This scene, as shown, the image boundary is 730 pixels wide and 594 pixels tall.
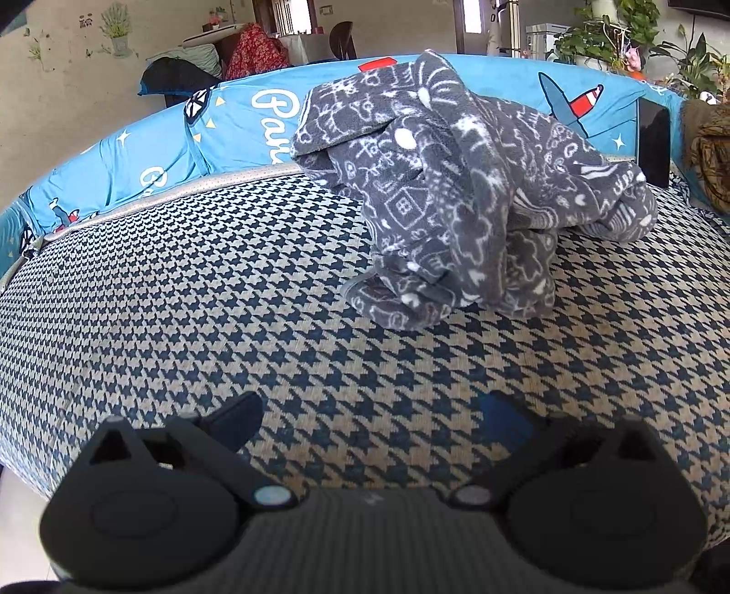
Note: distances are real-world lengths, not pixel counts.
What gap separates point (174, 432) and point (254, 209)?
406mm

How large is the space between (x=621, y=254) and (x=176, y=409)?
1.416 ft

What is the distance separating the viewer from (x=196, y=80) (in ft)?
4.797

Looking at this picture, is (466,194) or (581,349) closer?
(466,194)

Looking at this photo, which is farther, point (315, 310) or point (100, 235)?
point (100, 235)

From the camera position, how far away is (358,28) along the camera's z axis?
299.5cm

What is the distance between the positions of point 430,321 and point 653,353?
0.604 feet

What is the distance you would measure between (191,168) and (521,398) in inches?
24.87

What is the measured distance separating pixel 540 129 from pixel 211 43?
2.115 meters

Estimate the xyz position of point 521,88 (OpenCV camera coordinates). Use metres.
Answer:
(0.237, -0.360, 0.414)

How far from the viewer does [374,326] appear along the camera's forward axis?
26.6 centimetres

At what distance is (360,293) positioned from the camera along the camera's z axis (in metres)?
0.266

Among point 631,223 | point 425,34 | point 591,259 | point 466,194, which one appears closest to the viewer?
point 466,194

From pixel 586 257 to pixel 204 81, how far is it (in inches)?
85.83

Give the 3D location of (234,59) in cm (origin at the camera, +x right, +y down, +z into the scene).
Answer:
(-79.5, -147.3, 142.3)

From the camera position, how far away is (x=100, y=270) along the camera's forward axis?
0.411 m

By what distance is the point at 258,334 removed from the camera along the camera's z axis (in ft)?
0.905

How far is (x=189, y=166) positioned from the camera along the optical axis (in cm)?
52.3

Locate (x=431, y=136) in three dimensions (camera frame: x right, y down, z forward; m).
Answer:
(0.033, -0.102, 0.173)

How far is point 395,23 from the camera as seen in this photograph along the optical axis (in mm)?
2910

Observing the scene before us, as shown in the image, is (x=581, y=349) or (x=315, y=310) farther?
(x=315, y=310)

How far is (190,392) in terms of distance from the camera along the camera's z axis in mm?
237

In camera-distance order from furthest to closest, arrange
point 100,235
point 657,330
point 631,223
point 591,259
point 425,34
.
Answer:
point 425,34
point 100,235
point 591,259
point 631,223
point 657,330
